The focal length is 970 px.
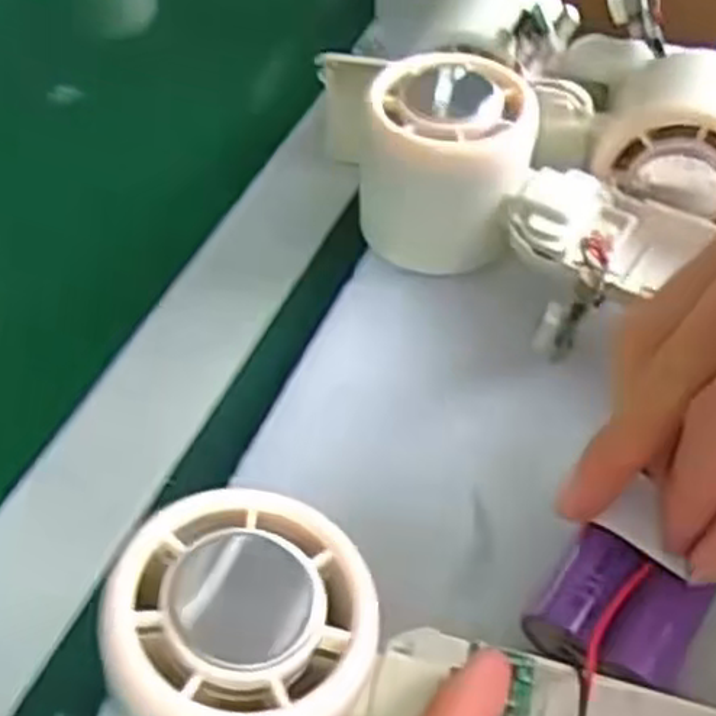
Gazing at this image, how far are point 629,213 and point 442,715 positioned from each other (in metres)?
0.193

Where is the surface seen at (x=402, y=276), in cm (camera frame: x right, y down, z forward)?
(1.5, -2.8, 33.5)

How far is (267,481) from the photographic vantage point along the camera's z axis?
283 millimetres

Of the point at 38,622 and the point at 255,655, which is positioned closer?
the point at 255,655

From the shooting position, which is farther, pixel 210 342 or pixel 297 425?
pixel 210 342

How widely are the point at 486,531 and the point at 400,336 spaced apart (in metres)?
0.073

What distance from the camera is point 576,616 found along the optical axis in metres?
0.237

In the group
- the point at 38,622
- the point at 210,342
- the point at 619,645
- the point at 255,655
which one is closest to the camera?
the point at 255,655

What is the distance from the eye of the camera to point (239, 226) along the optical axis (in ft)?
1.209

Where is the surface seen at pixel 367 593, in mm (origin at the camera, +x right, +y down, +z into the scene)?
(2, 49, 201)

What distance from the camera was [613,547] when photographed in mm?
249

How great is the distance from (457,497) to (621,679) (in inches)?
2.78

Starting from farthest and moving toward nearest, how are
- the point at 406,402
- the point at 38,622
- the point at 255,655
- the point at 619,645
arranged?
the point at 406,402 → the point at 38,622 → the point at 619,645 → the point at 255,655

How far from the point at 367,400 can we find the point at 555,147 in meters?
0.122

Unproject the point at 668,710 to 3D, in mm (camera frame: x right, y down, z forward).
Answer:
(71, 81, 229)

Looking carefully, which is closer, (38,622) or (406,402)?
(38,622)

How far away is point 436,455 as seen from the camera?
0.287 metres

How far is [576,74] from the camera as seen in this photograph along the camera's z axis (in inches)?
14.62

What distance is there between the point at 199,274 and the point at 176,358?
0.040m

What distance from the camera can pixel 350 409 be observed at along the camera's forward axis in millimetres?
297

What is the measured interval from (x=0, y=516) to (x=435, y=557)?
13.1cm

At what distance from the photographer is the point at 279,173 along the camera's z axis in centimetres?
39.2

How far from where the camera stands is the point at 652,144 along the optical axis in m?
0.322
